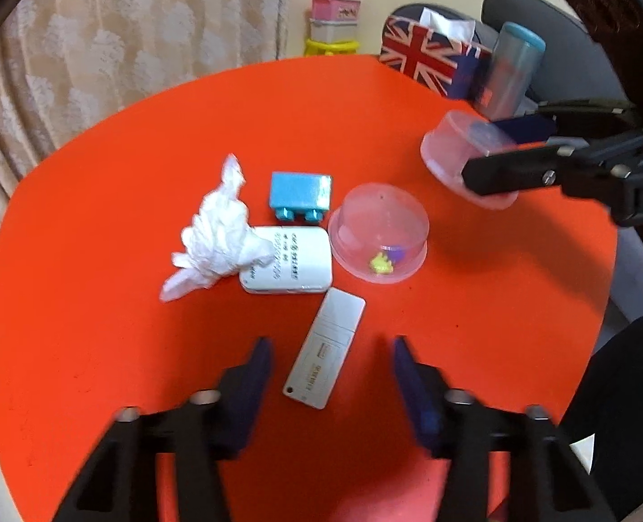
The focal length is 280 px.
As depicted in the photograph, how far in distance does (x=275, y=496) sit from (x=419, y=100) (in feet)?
1.334

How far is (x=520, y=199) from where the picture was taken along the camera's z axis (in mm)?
210

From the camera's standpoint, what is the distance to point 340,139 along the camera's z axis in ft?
0.739

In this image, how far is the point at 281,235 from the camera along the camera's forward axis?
153 mm

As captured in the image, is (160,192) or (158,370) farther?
(160,192)

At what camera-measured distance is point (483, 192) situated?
104 millimetres

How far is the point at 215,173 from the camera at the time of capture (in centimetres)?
19.2

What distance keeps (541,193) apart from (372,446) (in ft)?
0.969

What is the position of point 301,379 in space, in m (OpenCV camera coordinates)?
(-0.009, 0.051, 0.112)

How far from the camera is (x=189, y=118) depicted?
0.793 ft

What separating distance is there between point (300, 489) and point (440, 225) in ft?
0.584

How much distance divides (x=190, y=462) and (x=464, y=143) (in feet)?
0.511

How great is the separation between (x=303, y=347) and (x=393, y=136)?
0.685ft

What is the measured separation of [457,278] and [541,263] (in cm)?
9.2

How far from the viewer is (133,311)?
0.423 feet

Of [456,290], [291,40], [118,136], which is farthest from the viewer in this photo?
[291,40]

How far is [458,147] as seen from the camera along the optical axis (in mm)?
111

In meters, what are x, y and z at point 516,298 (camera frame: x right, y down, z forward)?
(0.130, 0.024, 0.150)

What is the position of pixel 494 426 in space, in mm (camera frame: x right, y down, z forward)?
(51, 48, 59)

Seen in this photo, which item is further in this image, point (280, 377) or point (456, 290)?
point (456, 290)

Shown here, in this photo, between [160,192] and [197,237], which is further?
[160,192]

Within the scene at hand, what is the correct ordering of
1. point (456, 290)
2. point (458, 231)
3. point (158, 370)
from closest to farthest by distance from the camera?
1. point (158, 370)
2. point (456, 290)
3. point (458, 231)

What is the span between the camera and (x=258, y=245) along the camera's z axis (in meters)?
0.127
